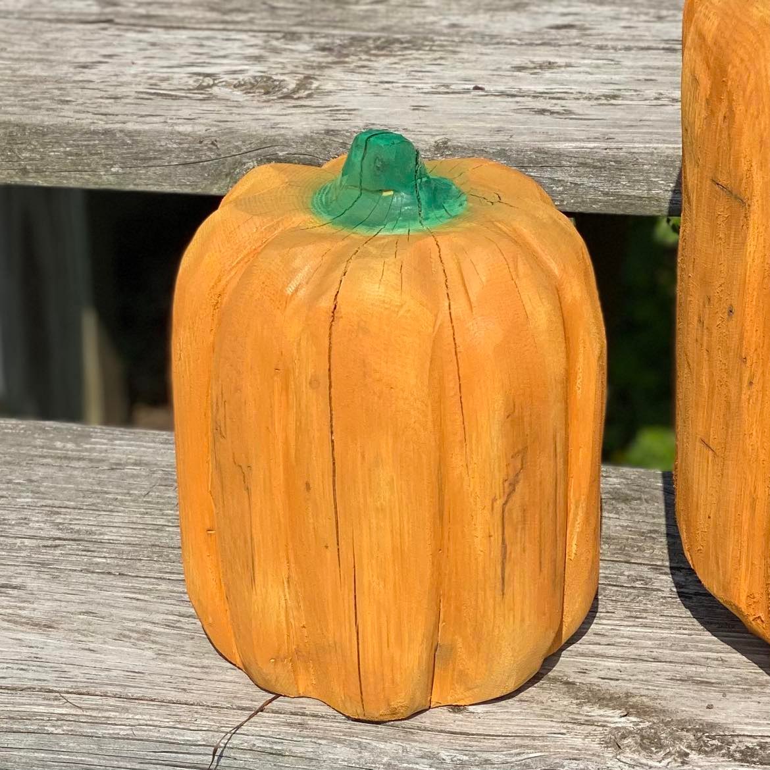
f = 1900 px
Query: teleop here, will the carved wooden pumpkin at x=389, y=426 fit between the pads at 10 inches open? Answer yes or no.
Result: yes
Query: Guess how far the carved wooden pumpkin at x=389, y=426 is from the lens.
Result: ~30.7 inches
